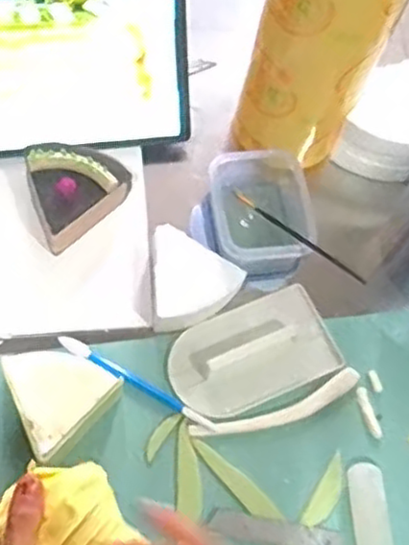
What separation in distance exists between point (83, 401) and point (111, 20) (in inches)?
13.06

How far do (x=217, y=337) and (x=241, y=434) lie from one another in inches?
3.18

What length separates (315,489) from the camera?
22.52 inches

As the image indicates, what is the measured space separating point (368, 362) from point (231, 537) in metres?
0.18

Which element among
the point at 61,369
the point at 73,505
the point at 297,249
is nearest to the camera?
the point at 73,505

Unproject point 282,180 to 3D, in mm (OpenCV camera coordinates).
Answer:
(72, -86, 656)

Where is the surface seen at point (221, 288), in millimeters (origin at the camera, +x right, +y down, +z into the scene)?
(13, 12, 590)

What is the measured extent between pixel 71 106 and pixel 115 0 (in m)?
0.10

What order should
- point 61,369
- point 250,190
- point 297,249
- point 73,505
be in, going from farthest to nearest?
point 250,190
point 297,249
point 61,369
point 73,505

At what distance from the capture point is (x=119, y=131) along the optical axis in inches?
25.39

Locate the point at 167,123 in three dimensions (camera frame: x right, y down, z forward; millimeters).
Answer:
(-35, -141, 652)

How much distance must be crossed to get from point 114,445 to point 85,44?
34.7cm

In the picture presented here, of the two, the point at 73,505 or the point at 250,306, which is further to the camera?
the point at 250,306

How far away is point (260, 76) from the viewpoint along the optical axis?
0.60 meters

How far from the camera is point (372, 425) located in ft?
1.95

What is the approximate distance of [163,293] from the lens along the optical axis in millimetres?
584

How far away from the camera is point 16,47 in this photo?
1.973ft

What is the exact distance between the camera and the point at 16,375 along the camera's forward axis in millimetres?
536

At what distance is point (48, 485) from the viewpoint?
40.1cm

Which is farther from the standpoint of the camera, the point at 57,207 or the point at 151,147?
the point at 151,147

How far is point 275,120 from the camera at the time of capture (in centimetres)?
62.5

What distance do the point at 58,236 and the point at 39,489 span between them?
9.84 inches
